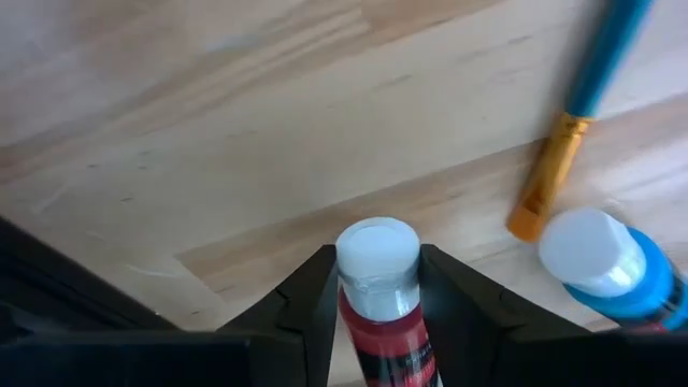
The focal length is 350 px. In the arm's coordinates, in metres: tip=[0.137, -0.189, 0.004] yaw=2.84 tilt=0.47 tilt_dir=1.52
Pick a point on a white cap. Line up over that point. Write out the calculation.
White cap: pixel (591, 252)
Going straight down, the gripper lands at: (379, 257)
Offset right in the image ≈ 0.071 m
Offset up in the image ≈ -0.003 m
Image right, in the arm's axes = (cos(yaw), sin(yaw)) = (cos(2.84), sin(2.84)) = (-0.955, 0.297)
Image up, in the arm's axes = (-sin(yaw), cos(yaw)) = (-0.297, -0.955)
Move = offset right × image right + offset up × image up = 0.071 × (-0.955, 0.297) + (-0.003) × (-0.297, -0.955) = (-0.067, 0.024) m
New position = tip + move = (0.137, -0.189) + (-0.067, 0.024) = (0.070, -0.165) m
Length of the move = √((-0.067)² + 0.024²) = 0.071 m
Already lined up (within 0.02 m)? 0.071 ≥ 0.02, so no
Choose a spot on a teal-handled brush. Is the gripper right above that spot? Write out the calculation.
Teal-handled brush: pixel (529, 216)
Going straight down, the gripper lands at: (379, 257)
Offset right in the image ≈ 0.056 m
Offset up in the image ≈ 0.000 m
Image right, in the arm's axes = (cos(yaw), sin(yaw)) = (cos(2.84), sin(2.84)) = (-0.955, 0.297)
Image up, in the arm's axes = (-sin(yaw), cos(yaw)) = (-0.297, -0.955)
Move = offset right × image right + offset up × image up = 0.056 × (-0.955, 0.297) + 0.000 × (-0.297, -0.955) = (-0.053, 0.017) m
New position = tip + move = (0.137, -0.189) + (-0.053, 0.017) = (0.084, -0.172) m
Length of the move = √((-0.053)² + 0.017²) = 0.056 m
Lined up (within 0.02 m)? 0.056 ≥ 0.02, so no
